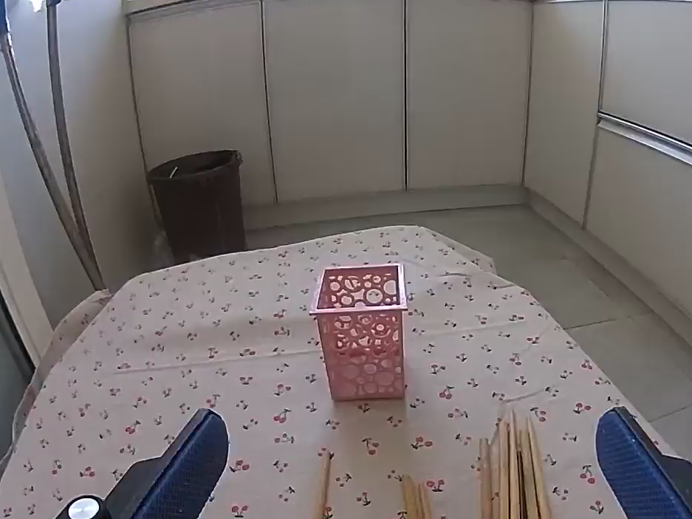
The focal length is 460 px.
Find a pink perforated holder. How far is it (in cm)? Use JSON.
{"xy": [361, 331], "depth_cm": 36.9}
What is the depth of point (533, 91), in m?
1.305
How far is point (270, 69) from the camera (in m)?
1.125
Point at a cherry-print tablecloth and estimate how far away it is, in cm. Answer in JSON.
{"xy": [236, 351], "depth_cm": 46.6}
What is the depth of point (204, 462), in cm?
9.3
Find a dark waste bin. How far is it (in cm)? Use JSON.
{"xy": [197, 200], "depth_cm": 99.0}
